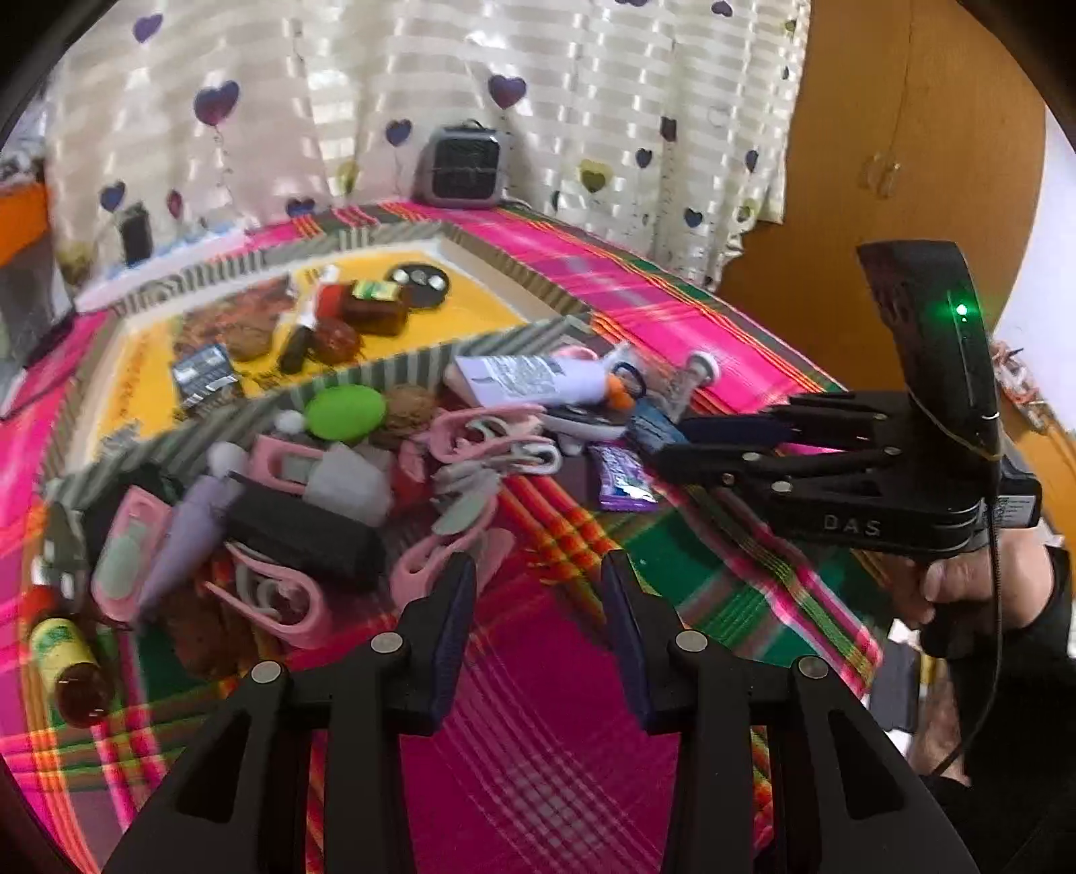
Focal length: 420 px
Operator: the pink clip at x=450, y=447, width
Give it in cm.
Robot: 1.9 cm.
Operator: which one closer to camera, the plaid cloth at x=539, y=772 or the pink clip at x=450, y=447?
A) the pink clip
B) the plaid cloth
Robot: B
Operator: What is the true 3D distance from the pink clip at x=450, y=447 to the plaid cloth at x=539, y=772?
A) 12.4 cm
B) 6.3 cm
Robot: A
